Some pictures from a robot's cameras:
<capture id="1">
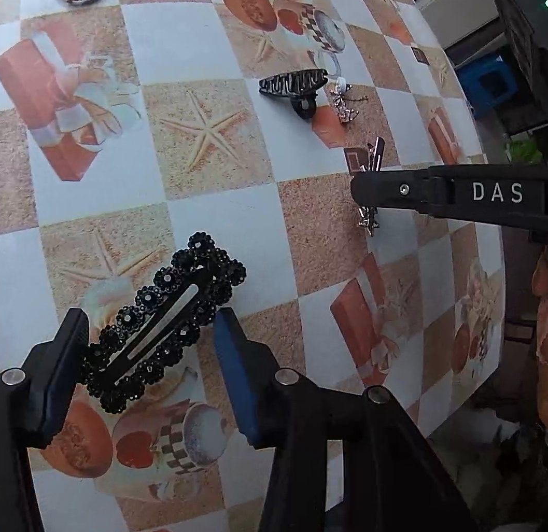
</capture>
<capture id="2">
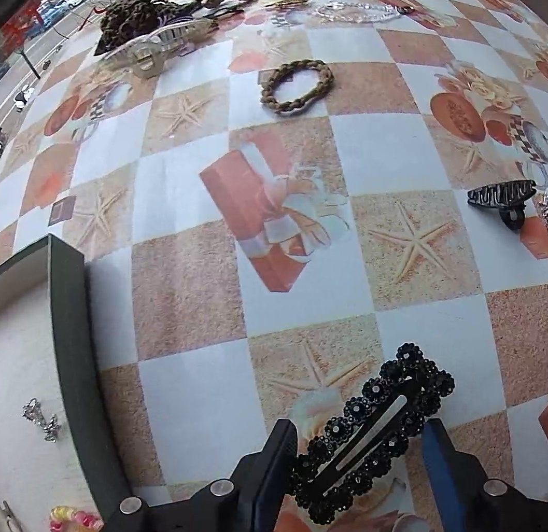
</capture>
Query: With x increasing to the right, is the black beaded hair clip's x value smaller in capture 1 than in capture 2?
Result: yes
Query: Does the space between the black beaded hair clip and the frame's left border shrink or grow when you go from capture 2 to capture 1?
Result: shrink
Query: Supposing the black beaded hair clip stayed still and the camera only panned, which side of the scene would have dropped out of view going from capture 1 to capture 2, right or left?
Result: right
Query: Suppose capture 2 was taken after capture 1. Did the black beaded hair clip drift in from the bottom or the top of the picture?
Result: the top
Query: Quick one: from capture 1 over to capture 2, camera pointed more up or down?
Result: up
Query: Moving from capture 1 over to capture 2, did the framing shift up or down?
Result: up
